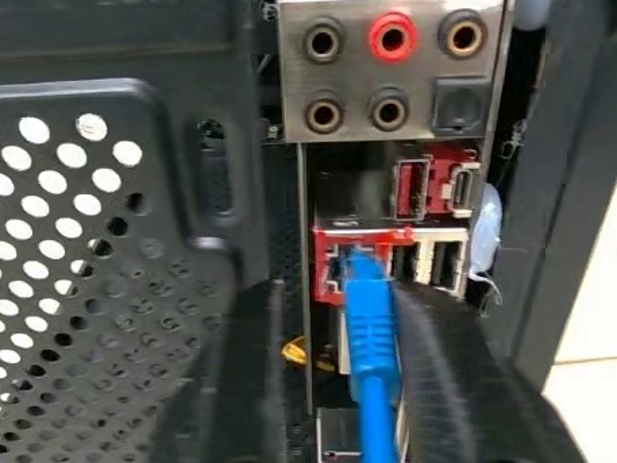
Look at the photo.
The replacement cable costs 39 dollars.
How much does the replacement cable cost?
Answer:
39 dollars
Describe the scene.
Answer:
The back of a computer is seen up close, with a metal panel of round audio jacks above several other ports. A blue cable is held between dark, blurry gripper fingers in front of the ports. A black perforated panel is on the left, and a pale tiled surface shows at the right edge.
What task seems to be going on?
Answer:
Plugging in or unplugging a cable
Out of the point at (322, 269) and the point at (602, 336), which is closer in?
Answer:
The point at (322, 269).
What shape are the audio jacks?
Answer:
Round
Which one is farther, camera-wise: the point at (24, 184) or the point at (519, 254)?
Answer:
The point at (519, 254).
